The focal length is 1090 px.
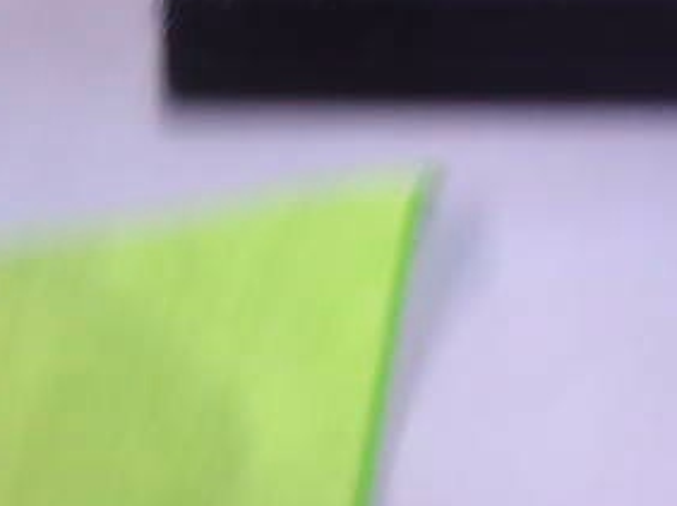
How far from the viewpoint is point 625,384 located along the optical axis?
27.9 centimetres

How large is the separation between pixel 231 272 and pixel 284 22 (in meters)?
0.108

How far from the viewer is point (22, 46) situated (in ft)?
1.356

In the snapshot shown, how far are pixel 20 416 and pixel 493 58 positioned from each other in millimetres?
194

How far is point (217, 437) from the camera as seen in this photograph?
26.2 centimetres

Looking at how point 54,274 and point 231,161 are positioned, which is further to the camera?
point 231,161

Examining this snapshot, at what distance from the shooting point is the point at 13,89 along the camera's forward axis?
0.391 metres

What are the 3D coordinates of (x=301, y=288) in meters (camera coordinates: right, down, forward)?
(-0.010, 0.009, 0.294)

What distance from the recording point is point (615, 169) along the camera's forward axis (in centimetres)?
35.1

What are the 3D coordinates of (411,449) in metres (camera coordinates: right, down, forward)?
(0.018, 0.046, 0.265)

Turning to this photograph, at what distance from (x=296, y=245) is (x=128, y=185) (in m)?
0.072

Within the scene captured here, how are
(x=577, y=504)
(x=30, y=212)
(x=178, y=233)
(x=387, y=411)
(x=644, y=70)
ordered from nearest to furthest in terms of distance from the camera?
(x=577, y=504), (x=387, y=411), (x=178, y=233), (x=30, y=212), (x=644, y=70)

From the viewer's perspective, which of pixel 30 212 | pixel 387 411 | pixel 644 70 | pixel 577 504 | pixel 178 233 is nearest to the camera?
pixel 577 504

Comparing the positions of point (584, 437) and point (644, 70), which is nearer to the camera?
point (584, 437)

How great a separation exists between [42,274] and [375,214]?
0.294ft

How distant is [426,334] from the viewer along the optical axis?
29.4cm

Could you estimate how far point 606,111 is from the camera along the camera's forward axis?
14.87 inches

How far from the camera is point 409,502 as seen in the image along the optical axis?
0.832 ft

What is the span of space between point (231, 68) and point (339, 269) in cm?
10.8

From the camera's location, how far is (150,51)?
1.344 ft

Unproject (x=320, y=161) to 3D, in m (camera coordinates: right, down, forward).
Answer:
(-0.006, -0.030, 0.356)

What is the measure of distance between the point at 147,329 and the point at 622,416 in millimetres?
121

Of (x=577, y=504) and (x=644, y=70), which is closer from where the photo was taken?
(x=577, y=504)
